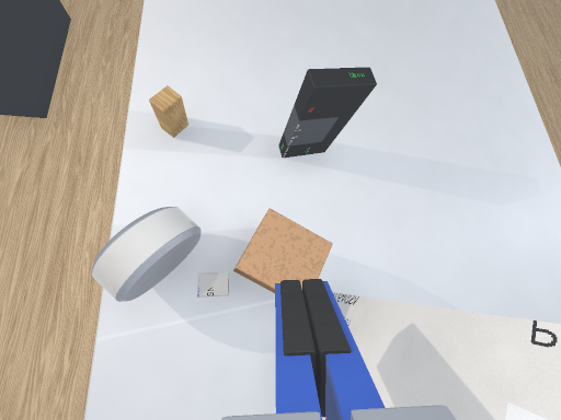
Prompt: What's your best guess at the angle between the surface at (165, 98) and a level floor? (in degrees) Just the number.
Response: 1

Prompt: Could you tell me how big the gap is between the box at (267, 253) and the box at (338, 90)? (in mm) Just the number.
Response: 98

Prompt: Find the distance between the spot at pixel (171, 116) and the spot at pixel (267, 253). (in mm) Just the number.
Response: 186

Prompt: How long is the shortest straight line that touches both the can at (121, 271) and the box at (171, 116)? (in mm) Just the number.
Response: 102

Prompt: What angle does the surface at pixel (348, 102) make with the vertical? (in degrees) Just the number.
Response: 0

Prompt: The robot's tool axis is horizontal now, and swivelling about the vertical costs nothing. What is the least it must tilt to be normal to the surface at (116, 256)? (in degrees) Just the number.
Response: 71

